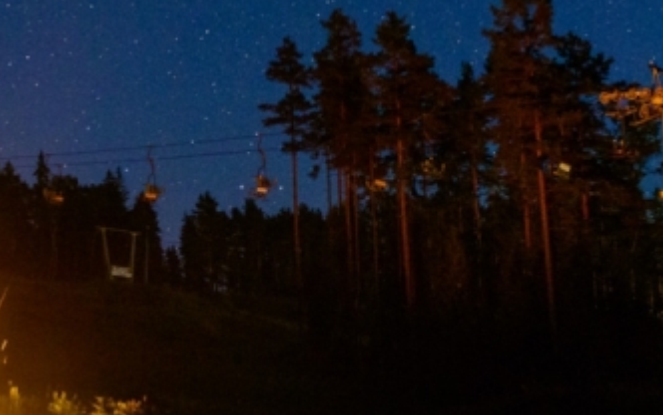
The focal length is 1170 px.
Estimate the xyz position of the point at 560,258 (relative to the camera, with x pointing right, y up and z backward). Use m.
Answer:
(10.22, -2.30, -54.28)

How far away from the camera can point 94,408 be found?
32.2 metres

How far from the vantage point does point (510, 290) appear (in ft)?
174

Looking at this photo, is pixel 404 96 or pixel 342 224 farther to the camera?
pixel 342 224

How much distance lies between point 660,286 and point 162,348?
32.9m

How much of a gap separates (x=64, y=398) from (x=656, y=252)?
53.0m

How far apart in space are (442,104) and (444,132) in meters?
1.46

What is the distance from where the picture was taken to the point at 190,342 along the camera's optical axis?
6964 centimetres

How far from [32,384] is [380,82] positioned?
76.2 ft

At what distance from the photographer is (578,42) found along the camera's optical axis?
228 feet

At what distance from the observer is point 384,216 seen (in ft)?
251

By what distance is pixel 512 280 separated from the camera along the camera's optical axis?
5394cm

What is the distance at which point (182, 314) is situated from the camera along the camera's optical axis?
77818mm

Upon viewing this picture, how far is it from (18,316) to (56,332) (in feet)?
17.8

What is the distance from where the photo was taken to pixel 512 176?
60104 millimetres

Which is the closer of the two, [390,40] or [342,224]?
[390,40]

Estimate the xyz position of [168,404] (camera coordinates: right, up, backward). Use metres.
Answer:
(-5.42, -6.56, -38.54)

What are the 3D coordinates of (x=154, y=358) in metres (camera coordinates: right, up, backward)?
(-9.82, -8.39, -64.20)

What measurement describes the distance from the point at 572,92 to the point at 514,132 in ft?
18.8

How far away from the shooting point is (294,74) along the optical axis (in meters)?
68.6
